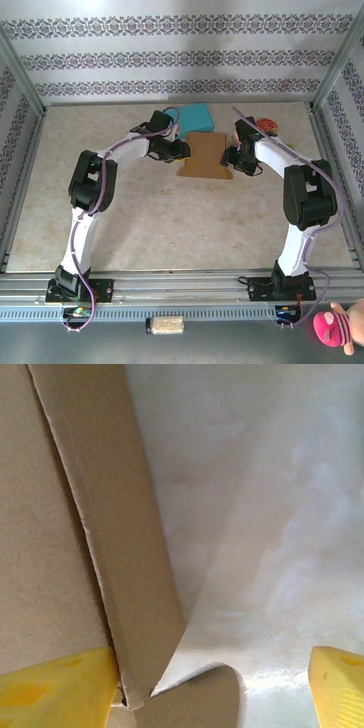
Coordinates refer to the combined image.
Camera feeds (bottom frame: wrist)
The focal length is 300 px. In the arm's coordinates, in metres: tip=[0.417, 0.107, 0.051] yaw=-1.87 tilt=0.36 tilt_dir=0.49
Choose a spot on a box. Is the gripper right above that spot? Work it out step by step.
Box: at (14, 516)
Going straight down, the gripper lands at: (236, 612)
Error right in the picture ≈ -0.058 m
Error up in the picture ≈ 0.046 m
Picture right, in the arm's axes = (cos(yaw), sin(yaw)) = (cos(-1.87), sin(-1.87)) = (-0.295, -0.956)
Picture up, in the arm's axes = (-sin(yaw), cos(yaw)) = (0.956, -0.295)
Move = error right · picture right + error up · picture up = -0.058 · (-0.295, -0.956) + 0.046 · (0.956, -0.295) = (0.061, 0.042) m
Goal = tip + move = (0.417, 0.107) + (0.061, 0.042) = (0.478, 0.149) m
Distance to move = √(0.061² + 0.042²) = 0.074 m
Lined up (within 0.02 m)? 0.074 ≥ 0.02, so no
